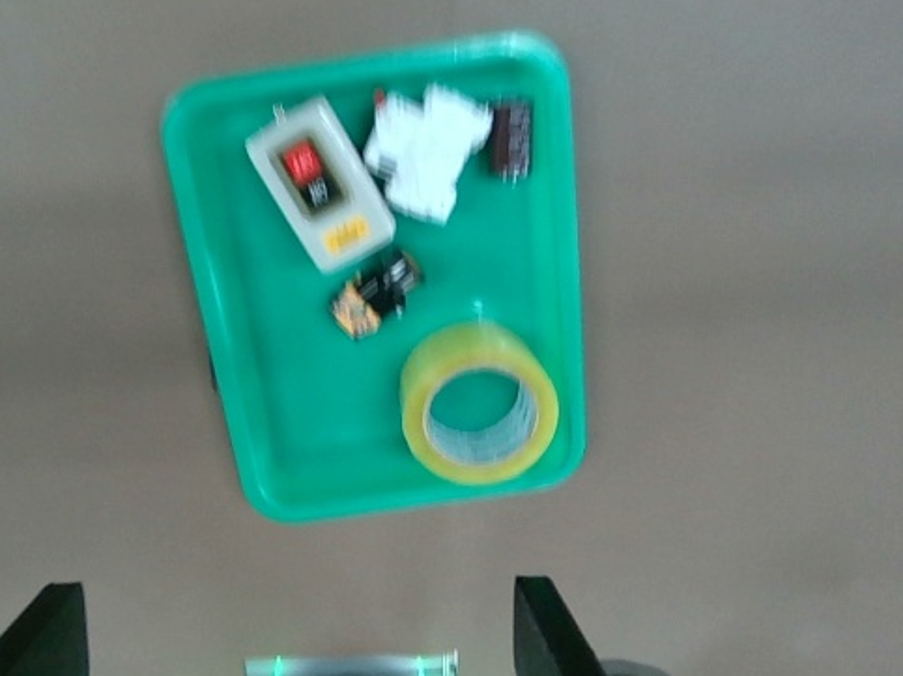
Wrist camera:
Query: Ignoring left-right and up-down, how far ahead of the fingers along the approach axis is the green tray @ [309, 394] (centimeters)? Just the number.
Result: 39.2
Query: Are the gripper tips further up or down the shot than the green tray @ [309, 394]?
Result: Down
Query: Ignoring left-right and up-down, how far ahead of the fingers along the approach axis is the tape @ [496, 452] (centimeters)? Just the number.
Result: 37.0
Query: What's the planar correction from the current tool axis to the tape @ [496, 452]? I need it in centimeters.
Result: right: 11.8, down: 6.9
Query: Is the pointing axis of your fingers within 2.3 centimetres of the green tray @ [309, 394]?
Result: No
